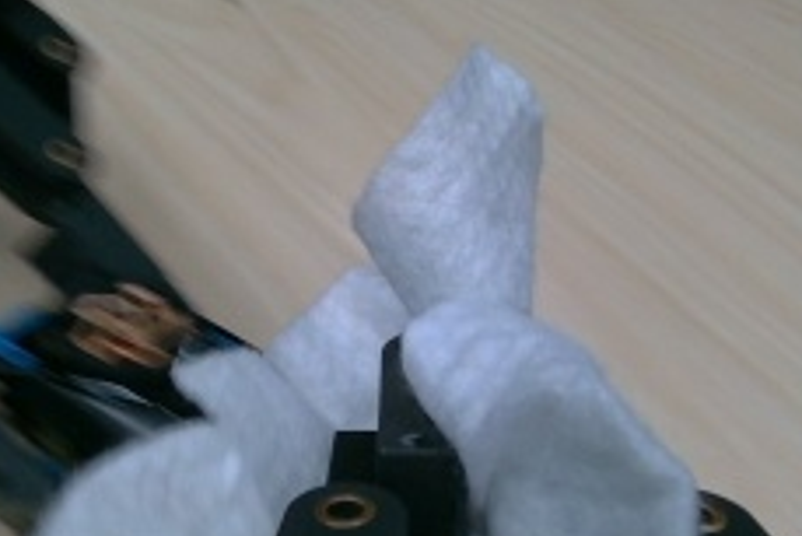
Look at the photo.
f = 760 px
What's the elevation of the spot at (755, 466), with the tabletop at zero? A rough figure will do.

0 mm

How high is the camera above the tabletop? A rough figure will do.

165 mm

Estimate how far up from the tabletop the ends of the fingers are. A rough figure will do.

75 mm

